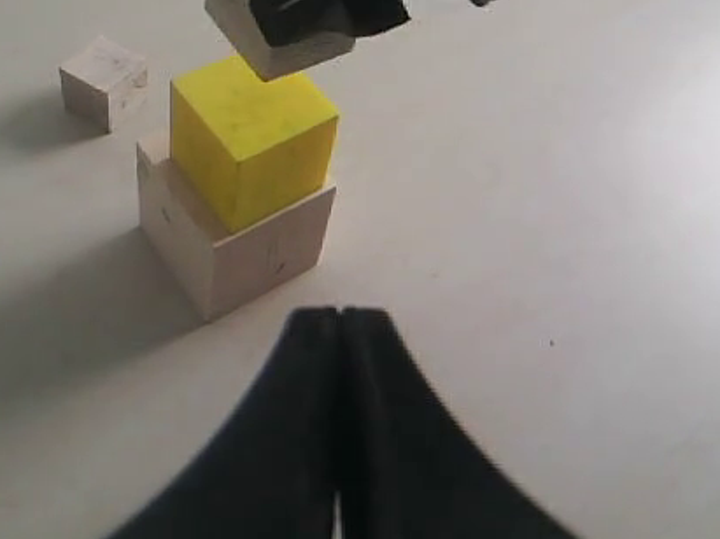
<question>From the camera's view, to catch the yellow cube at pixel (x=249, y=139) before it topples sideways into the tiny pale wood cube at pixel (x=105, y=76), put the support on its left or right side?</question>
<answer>Left</answer>
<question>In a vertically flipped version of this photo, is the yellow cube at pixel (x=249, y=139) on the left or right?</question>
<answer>Left</answer>
